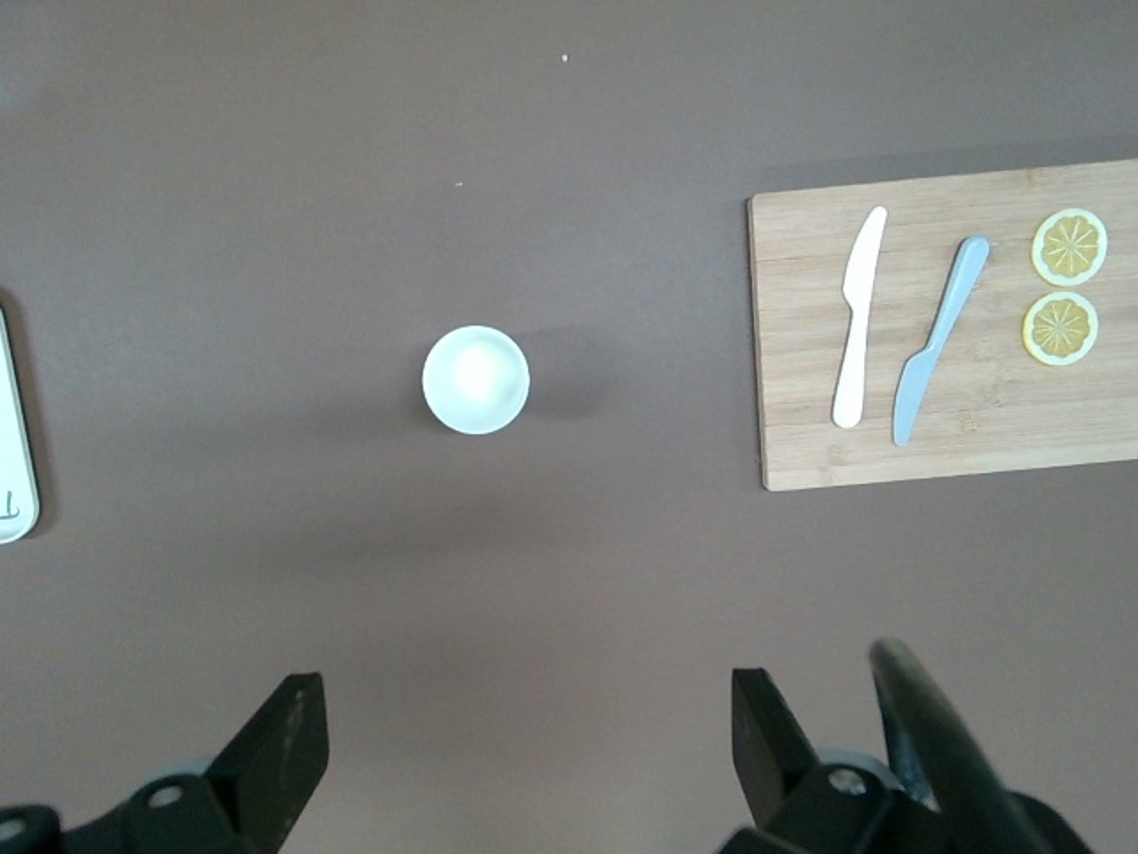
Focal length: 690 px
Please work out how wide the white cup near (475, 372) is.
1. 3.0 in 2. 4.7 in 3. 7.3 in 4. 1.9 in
1
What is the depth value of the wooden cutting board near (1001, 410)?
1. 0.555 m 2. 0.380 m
1
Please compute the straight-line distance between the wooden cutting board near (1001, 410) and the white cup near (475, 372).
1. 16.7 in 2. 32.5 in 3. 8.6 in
1
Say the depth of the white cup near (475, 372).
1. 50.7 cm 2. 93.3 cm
1
